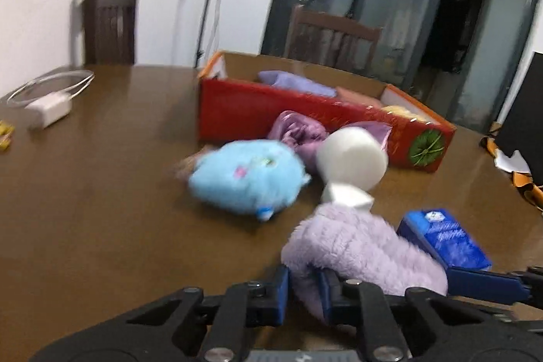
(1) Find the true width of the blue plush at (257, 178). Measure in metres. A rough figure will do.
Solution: Approximately 0.08 m.
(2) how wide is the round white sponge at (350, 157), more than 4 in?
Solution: No.
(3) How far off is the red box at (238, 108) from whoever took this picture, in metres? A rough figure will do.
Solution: 0.28 m from the camera.
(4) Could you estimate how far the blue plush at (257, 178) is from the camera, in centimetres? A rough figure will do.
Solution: 20 cm.
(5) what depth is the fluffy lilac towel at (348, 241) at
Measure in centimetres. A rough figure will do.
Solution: I'd estimate 15 cm.
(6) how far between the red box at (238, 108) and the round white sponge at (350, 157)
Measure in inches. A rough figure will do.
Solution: Roughly 5 in.
